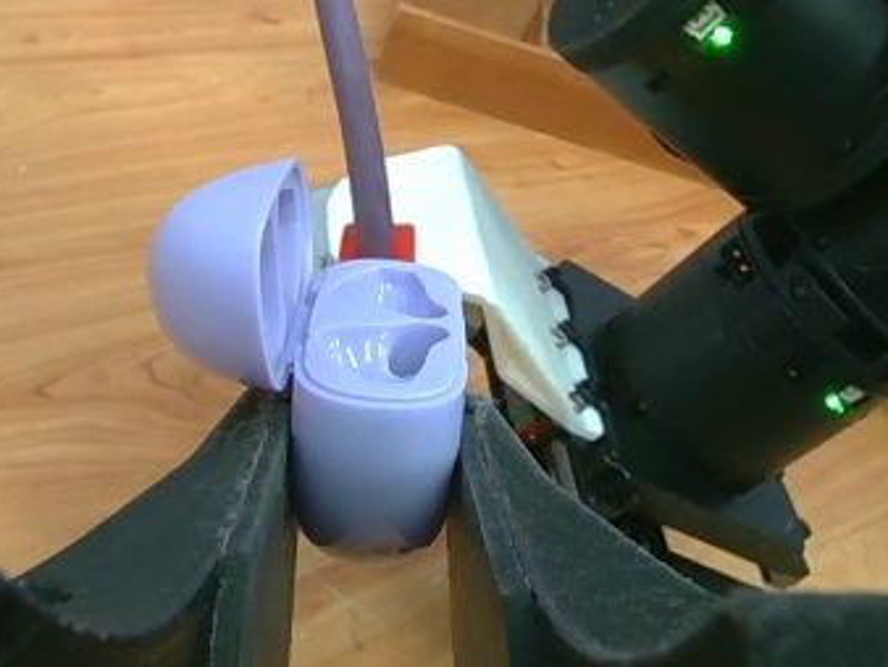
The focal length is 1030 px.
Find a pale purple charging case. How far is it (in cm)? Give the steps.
Location: (366, 337)
Opposite edges: (220, 178), (447, 504)
Apparent span = √((447 − 220)² + (504 − 178)²) = 397 px
True span ≈ 4.6 cm
Distance from the camera = focal length × true span ÷ apparent span = 1030 × 4.6 ÷ 397 = 11.9 cm
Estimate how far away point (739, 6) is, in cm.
18.2
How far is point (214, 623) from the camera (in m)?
0.077
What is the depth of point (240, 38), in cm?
59.9
